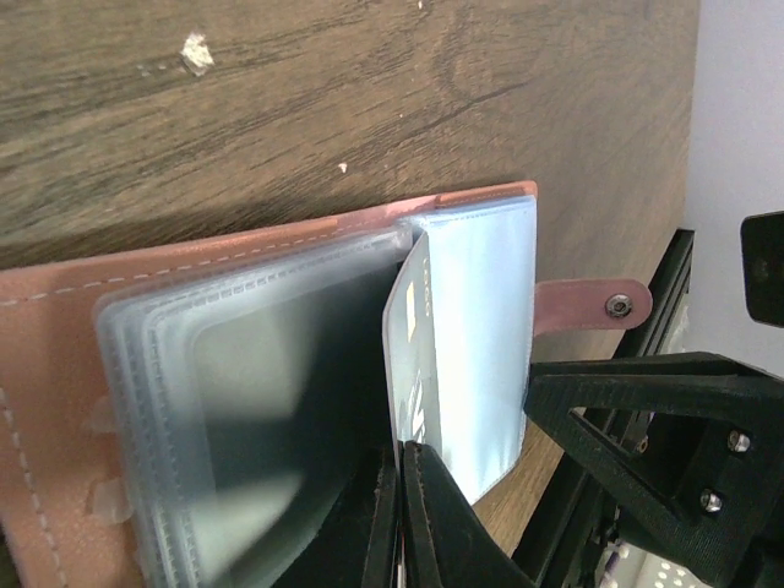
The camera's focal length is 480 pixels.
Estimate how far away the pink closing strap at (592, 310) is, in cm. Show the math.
Actual size ≈ 1.7 cm
Edge pixels: (590, 280), (594, 329)
Size in pixels = √((594 - 590)² + (329 - 280)²) = 49 px
Depth = focal length · actual size / size in pixels = 480 · 1.7 / 49 = 16.7 cm
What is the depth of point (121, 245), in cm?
6.9
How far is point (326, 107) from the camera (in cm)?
9.5
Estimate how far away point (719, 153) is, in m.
0.453
